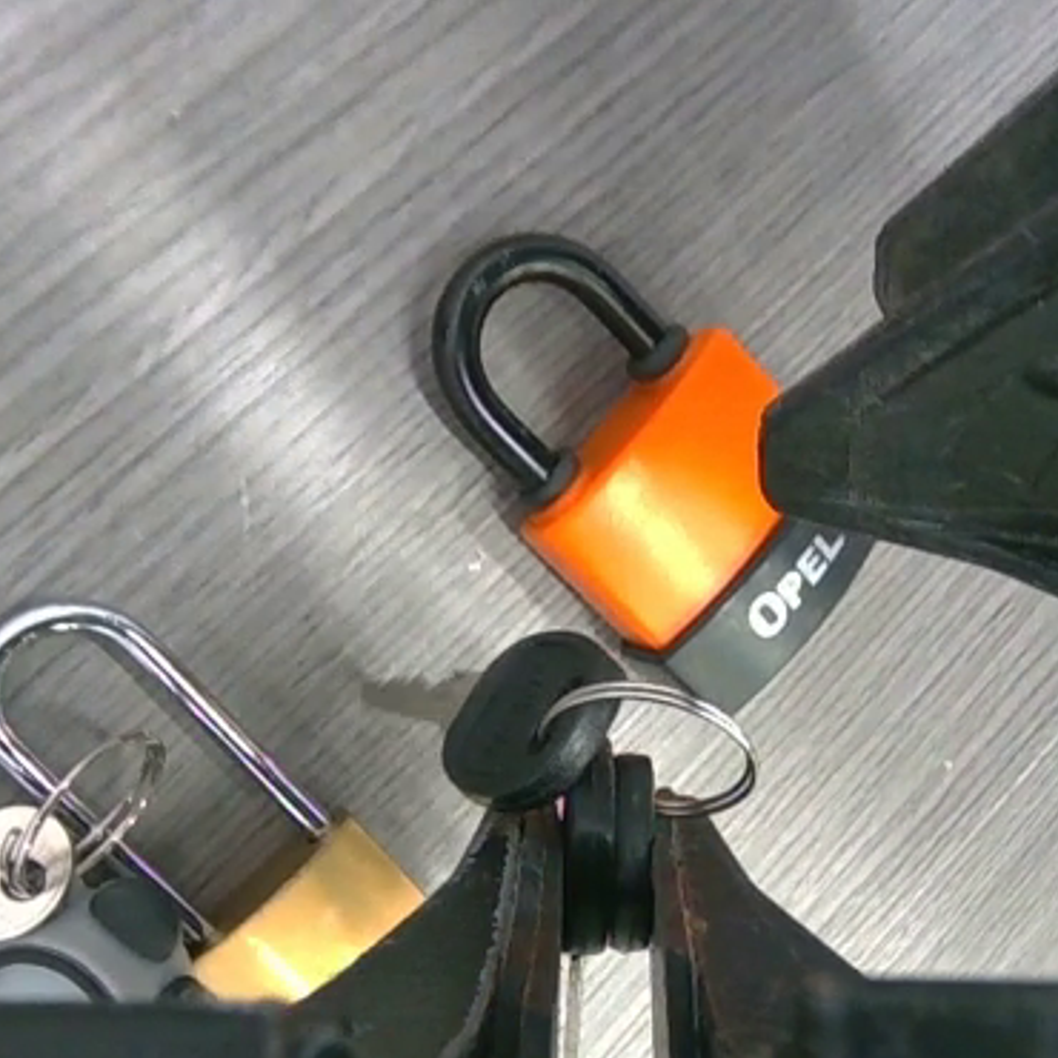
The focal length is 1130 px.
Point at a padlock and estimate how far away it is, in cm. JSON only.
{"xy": [650, 516], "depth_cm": 15.7}
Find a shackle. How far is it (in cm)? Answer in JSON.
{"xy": [524, 258], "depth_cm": 15.1}
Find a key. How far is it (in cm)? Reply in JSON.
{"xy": [504, 764], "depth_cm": 12.9}
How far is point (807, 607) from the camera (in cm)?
16.9
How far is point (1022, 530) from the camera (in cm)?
11.7
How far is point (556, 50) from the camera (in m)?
0.158
